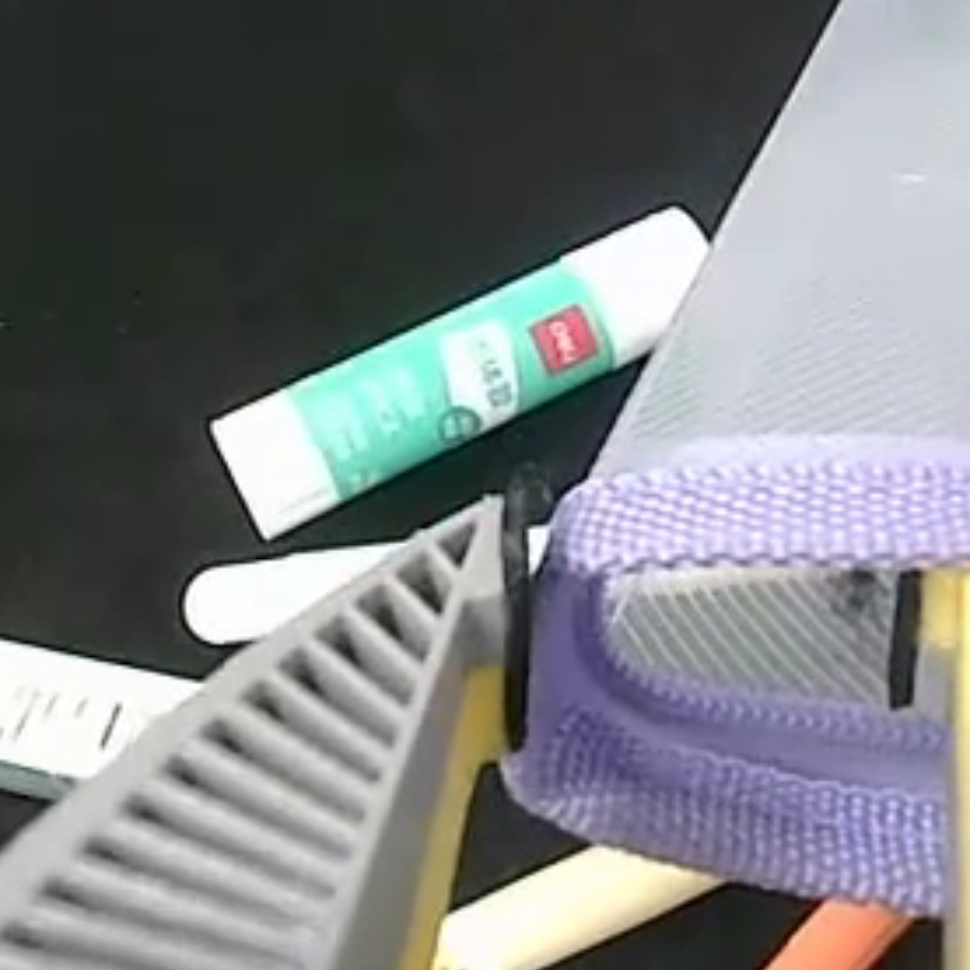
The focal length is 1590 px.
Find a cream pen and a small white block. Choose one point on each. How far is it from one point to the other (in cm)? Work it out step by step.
Cream pen: at (576, 905), depth ≈ 21.5 cm
Small white block: at (47, 712), depth ≈ 22.9 cm
Offset in the image plane ≈ 8.0 cm
Depth offset = 22.9 − 21.5 = 1.4 cm
Distance = √(offset in the image plane² + depth offset²) = √(8.0² + 1.4²) = 8.1 cm
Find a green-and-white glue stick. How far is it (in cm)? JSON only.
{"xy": [460, 376], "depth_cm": 26.2}
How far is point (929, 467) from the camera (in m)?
0.12
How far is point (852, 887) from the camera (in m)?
0.13
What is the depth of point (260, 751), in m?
0.10
